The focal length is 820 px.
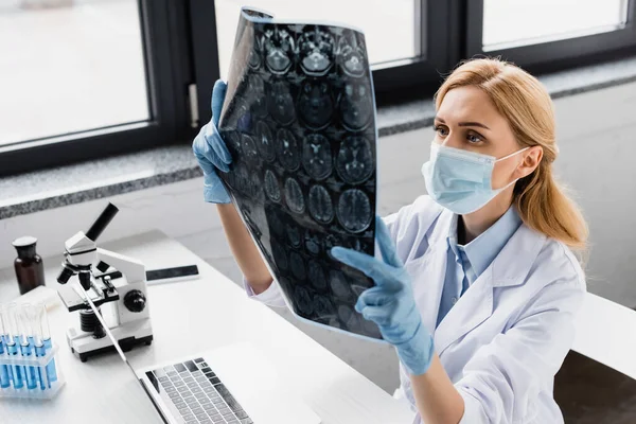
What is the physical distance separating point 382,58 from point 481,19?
15.4 inches

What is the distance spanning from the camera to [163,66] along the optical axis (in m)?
2.27

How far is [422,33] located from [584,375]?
4.37ft

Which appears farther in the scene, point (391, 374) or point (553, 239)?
point (391, 374)

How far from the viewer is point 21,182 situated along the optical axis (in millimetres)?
2102

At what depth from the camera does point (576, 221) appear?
155 centimetres

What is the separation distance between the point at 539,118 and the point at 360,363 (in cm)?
131

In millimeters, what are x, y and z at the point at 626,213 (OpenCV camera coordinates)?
(1180, 6, 3113)

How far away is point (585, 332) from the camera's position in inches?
65.7

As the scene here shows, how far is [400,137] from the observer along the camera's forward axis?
246 cm

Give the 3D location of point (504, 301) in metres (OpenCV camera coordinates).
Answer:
(0.34, 0.16, 1.47)

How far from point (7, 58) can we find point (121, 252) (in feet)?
1.98

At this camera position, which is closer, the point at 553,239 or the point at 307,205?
the point at 307,205

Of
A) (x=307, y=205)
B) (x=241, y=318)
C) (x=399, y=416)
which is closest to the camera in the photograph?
(x=307, y=205)

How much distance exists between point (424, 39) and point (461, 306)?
142 centimetres

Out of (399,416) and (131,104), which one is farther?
(131,104)

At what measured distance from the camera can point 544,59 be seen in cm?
297

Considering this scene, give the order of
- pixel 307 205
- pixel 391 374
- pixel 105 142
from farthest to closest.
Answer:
pixel 391 374 > pixel 105 142 > pixel 307 205

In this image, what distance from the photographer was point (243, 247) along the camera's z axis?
1.59 metres

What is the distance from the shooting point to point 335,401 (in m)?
1.41

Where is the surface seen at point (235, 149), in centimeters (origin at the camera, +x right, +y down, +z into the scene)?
(-12, -9, 116)

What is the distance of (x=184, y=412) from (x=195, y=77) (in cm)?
120

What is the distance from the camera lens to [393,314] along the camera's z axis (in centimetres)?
107
